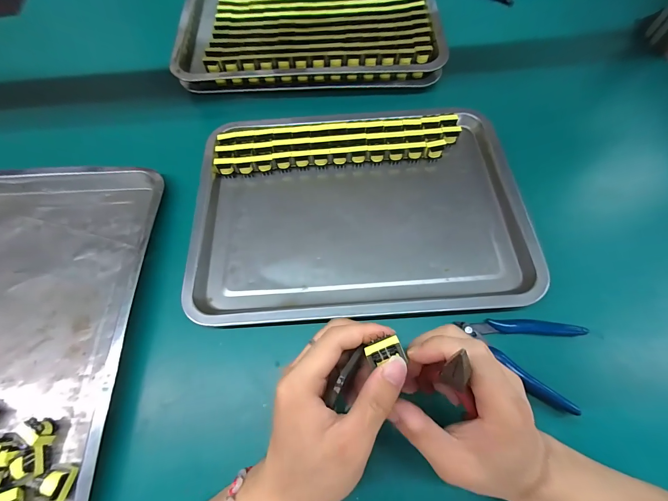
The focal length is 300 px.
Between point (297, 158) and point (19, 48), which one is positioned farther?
point (19, 48)

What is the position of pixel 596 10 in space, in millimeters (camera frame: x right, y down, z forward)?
(453, -414, 516)

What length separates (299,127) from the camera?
40.4 centimetres

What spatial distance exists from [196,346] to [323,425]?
0.188 m

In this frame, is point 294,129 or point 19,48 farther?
point 19,48

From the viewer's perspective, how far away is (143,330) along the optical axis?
31.0cm

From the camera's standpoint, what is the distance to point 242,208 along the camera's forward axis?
38.3cm

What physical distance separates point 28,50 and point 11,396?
27.85 inches

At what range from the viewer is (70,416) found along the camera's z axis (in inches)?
11.44

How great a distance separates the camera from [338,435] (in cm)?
17.9

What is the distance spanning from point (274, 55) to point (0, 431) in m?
0.519

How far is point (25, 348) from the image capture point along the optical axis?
32.3 centimetres

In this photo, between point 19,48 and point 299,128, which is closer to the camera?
point 299,128

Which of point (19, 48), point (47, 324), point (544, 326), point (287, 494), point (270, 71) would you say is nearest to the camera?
point (287, 494)

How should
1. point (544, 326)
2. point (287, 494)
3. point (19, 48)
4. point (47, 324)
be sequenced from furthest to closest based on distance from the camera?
point (19, 48), point (47, 324), point (544, 326), point (287, 494)

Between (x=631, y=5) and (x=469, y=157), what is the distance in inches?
15.88

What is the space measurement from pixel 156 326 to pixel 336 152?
0.287m

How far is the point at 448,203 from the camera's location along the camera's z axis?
36.9 centimetres

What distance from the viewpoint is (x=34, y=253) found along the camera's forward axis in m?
0.376

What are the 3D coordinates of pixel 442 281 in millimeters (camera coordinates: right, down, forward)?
(119, 33, 329)

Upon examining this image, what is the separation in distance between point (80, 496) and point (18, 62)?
0.809m

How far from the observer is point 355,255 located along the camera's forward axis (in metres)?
0.343

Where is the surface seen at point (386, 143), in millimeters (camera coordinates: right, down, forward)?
(70, -139, 392)
